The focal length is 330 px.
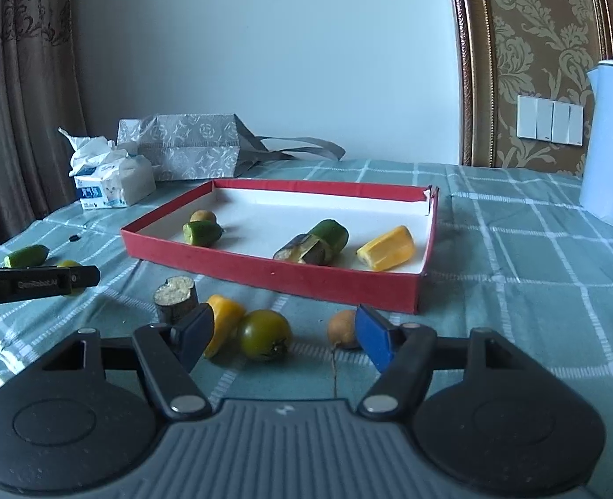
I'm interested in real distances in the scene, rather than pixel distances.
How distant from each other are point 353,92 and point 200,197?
47.5 centimetres

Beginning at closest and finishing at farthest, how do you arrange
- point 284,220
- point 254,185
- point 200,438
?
point 200,438, point 284,220, point 254,185

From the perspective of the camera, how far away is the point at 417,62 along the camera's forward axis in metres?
0.630

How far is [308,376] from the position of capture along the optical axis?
0.638 feet

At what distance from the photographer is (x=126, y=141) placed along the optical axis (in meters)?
0.579

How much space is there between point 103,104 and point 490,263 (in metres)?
1.239

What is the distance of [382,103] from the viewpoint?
2.313ft

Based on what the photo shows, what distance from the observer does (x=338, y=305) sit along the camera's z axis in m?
0.253

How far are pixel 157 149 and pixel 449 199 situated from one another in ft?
1.740

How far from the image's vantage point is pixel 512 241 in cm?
31.1

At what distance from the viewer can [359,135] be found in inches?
29.92

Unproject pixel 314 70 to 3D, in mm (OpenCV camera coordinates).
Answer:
(25, -430, 714)

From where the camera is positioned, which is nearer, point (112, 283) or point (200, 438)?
point (200, 438)

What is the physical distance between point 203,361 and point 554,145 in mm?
760

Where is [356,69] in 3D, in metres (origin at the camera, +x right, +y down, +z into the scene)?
(0.122, -0.417, 0.684)

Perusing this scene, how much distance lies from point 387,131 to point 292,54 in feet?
0.988

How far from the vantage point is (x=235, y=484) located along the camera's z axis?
0.039 meters

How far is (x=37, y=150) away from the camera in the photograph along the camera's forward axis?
767 millimetres

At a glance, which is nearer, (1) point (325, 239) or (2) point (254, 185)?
(1) point (325, 239)

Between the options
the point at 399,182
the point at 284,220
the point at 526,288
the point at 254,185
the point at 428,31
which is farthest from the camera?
the point at 428,31

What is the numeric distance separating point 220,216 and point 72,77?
3.461ft

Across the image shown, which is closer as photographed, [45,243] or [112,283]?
[112,283]

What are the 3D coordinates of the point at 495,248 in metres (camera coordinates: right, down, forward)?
(0.197, 0.002, 0.302)
